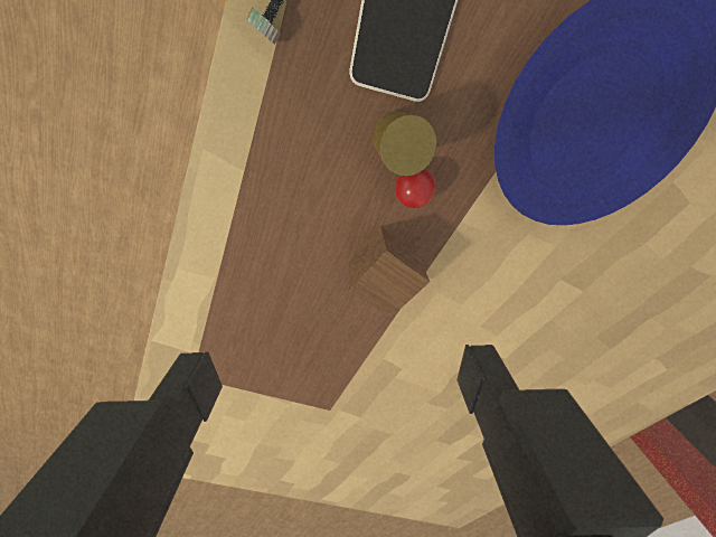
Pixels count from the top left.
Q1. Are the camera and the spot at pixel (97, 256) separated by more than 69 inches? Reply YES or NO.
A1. NO

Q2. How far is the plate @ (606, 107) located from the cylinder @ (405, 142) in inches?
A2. Close to 8.3 inches.

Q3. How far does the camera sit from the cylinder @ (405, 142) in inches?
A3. I'd estimate 8.4 inches.

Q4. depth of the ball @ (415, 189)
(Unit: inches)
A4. 10.3 inches from the camera.

